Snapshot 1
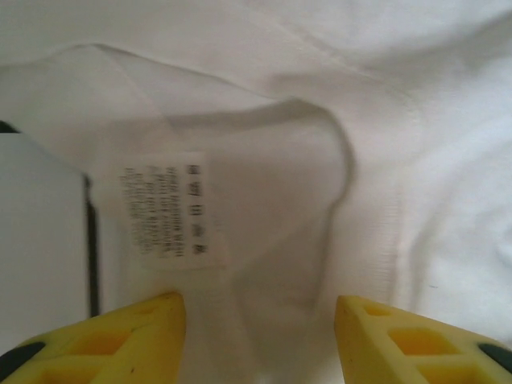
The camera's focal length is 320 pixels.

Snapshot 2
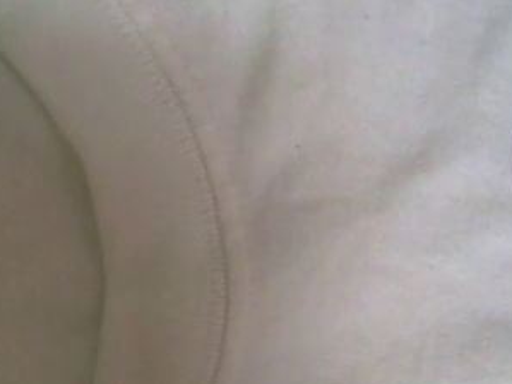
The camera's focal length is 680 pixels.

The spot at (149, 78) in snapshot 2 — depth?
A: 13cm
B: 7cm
A

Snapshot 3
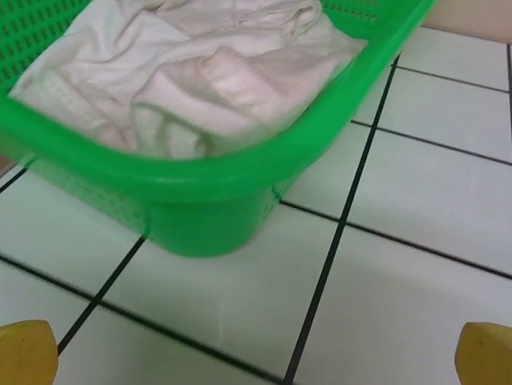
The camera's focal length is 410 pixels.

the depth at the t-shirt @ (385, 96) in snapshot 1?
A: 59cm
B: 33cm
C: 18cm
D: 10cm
D

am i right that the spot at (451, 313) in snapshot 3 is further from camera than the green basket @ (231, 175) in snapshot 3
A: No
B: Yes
B

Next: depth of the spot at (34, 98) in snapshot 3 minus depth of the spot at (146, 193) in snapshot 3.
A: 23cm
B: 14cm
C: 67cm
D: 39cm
B

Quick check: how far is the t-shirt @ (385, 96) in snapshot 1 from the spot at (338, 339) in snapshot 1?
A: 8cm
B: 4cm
A

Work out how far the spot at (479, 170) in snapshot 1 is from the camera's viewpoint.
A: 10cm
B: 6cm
A

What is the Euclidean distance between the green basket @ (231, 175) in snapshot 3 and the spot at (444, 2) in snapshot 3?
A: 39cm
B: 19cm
A

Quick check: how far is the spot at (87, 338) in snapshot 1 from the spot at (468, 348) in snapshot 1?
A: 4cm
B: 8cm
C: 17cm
B

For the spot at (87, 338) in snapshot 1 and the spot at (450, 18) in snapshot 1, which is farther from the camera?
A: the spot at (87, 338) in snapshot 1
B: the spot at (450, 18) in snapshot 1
B

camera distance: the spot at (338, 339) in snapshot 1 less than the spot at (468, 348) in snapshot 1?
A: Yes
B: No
B

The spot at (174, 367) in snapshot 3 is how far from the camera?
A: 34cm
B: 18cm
B

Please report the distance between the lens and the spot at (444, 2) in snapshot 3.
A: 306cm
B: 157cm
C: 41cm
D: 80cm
C

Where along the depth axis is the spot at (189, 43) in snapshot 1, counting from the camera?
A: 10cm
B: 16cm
A

